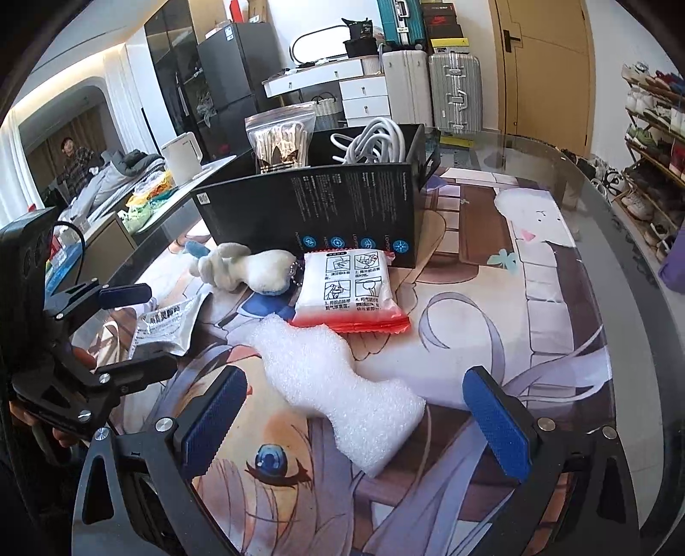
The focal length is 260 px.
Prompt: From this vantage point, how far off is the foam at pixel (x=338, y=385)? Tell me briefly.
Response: About 105 millimeters from the camera.

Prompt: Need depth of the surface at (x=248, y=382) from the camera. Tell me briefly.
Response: I'd say 135 millimeters.

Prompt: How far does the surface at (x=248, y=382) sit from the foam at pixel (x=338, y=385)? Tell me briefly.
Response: Roughly 63 millimeters in a straight line.

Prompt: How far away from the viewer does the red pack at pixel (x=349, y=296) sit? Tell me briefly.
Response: About 137 millimeters from the camera.

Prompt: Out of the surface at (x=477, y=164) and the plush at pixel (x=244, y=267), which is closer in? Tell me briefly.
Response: Should be the plush at pixel (x=244, y=267).

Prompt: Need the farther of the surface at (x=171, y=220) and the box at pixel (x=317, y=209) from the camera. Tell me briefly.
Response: Looks like the surface at (x=171, y=220).

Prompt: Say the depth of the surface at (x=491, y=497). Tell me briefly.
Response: It's 76 millimeters away.

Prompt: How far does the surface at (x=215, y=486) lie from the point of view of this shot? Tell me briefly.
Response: It's roughly 93 millimeters from the lens.

